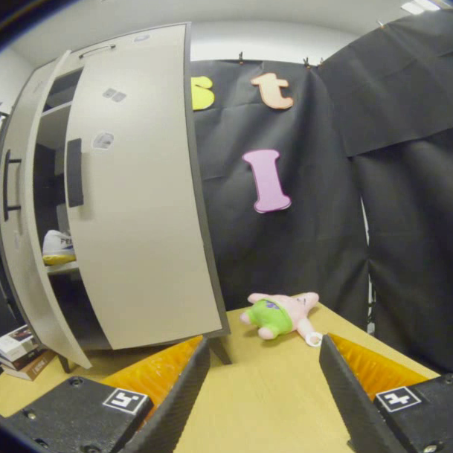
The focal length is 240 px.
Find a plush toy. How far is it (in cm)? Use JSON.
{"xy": [277, 313], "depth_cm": 65.0}
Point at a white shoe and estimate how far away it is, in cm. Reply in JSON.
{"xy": [56, 244], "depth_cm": 36.0}
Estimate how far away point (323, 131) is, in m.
0.993
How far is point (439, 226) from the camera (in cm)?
67.8
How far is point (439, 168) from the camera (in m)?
0.601
